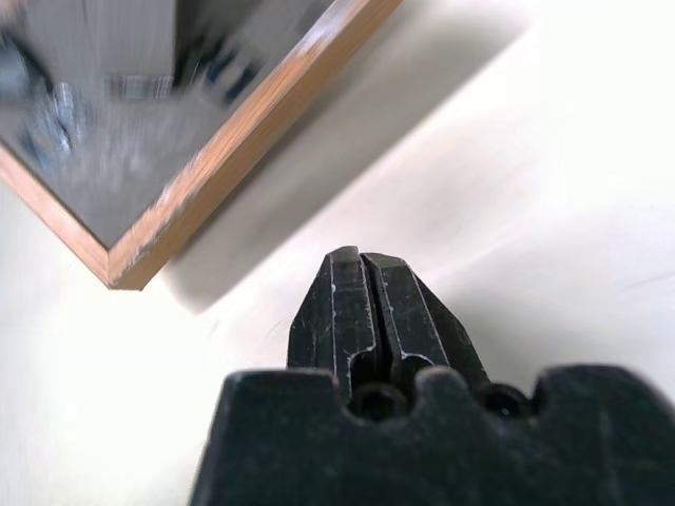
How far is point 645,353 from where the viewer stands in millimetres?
110

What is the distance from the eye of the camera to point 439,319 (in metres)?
0.073

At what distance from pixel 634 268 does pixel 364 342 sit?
0.098 metres

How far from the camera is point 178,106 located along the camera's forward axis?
13.0 cm

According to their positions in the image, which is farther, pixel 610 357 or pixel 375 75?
pixel 375 75

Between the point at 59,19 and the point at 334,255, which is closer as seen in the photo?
the point at 334,255

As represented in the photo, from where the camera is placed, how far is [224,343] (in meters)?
0.151

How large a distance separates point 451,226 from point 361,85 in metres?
0.076

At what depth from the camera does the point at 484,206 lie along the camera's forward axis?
14.1 cm

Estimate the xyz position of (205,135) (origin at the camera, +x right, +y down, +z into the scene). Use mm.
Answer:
(-39, -36, 126)

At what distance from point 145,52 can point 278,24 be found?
0.144 ft

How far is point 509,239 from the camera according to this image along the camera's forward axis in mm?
134

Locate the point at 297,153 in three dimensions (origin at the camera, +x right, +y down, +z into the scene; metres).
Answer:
(-0.014, -0.041, 0.174)

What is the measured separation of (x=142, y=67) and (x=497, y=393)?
0.136 m

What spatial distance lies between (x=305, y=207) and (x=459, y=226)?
5.9 centimetres

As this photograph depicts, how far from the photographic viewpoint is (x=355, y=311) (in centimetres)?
7.2

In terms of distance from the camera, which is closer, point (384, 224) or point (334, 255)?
point (334, 255)

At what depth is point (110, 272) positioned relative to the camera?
0.129 m

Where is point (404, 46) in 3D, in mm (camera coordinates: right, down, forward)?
(31, -88, 176)

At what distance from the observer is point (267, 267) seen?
6.27 inches

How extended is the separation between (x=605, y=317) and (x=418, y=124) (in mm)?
93
